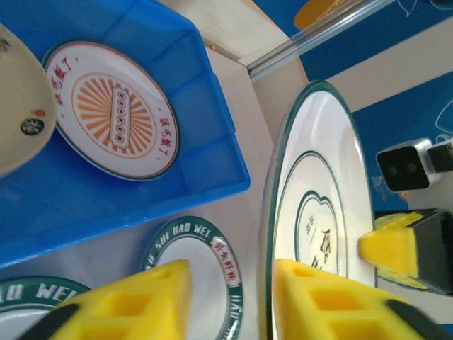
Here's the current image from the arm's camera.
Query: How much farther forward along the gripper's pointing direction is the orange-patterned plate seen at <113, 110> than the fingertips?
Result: 25.7 centimeters.
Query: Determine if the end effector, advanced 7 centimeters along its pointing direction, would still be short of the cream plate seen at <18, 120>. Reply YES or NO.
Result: YES.
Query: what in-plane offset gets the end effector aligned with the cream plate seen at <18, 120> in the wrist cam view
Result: Left by 17.4 centimeters, then up by 1.0 centimeters.
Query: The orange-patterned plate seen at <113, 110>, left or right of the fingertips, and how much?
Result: Left by 13.8 centimeters.
